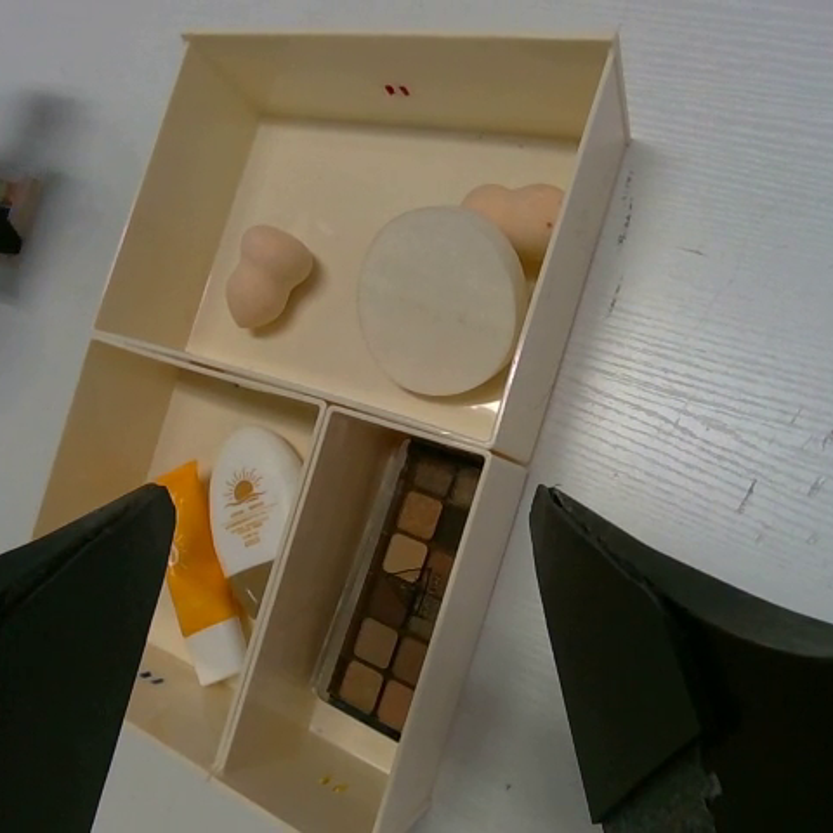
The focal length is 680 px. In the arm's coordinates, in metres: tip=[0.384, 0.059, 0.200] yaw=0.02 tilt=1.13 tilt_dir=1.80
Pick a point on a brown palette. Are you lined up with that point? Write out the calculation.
Brown palette: pixel (382, 651)
Spot straight below the gripper: (529, 535)
Error right in the picture ~ -0.065 m
Error up in the picture ~ -0.053 m
Picture right, in the arm's axes = (cos(yaw), sin(yaw)) = (cos(0.02), sin(0.02)) = (1.000, 0.020)
Picture up, in the arm's axes = (-sin(yaw), cos(yaw)) = (-0.020, 1.000)
Move = error right * picture right + error up * picture up = -0.065 * (1.000, 0.020) + (-0.053) * (-0.020, 1.000) = (-0.064, -0.054) m
Goal = tip + move = (0.384, 0.059) + (-0.064, -0.054) = (0.320, 0.005) m
Distance to move = sqrt((-0.064)**2 + (-0.054)**2) = 0.084 m
Lined up (within 0.02 m)? 0.084 >= 0.02, so no
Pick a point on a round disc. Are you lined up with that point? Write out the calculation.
Round disc: pixel (443, 287)
Spot straight below the gripper: (529, 535)
Error right in the picture ~ -0.026 m
Error up in the picture ~ 0.110 m
Picture right, in the arm's axes = (cos(yaw), sin(yaw)) = (cos(0.02), sin(0.02)) = (1.000, 0.020)
Picture up, in the arm's axes = (-sin(yaw), cos(yaw)) = (-0.020, 1.000)
Move = error right * picture right + error up * picture up = -0.026 * (1.000, 0.020) + 0.110 * (-0.020, 1.000) = (-0.028, 0.109) m
Goal = tip + move = (0.384, 0.059) + (-0.028, 0.109) = (0.356, 0.168) m
Distance to move = sqrt((-0.028)**2 + 0.109**2) = 0.113 m
Lined up (within 0.02 m)? 0.113 >= 0.02, so no
